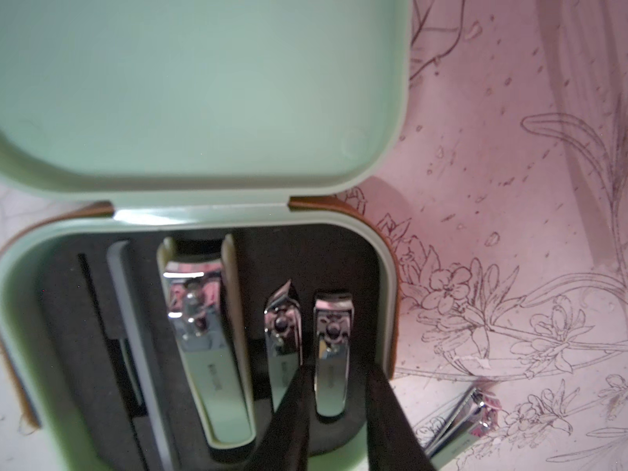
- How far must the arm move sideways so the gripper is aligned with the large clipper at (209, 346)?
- 3.8 cm to the left
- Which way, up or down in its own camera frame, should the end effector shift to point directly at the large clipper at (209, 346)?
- up
